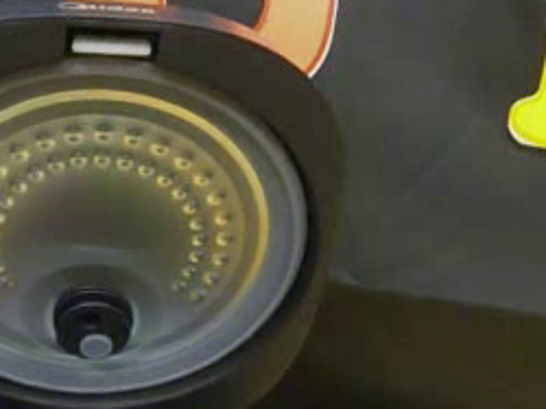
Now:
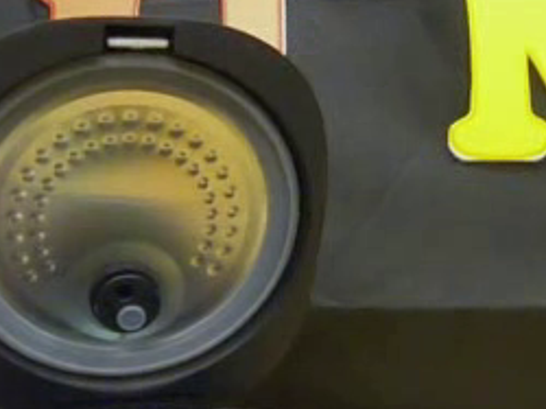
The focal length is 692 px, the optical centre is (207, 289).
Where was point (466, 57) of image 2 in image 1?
[544, 29]
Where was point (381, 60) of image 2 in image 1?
[446, 18]
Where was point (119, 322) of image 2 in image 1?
[81, 348]
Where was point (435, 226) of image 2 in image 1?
[479, 212]
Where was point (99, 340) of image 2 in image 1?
[60, 357]
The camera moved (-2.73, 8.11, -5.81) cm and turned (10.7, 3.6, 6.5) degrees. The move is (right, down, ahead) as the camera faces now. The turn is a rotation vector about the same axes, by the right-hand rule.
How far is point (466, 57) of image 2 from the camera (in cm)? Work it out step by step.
Same point in image 1: (544, 29)
Lens distortion: too large to triangulate
Depth by eye ≈ 63.9 cm
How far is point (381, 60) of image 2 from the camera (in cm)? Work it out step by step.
Same point in image 1: (446, 18)
Lens distortion: too large to triangulate
Depth by eye ≈ 66.5 cm
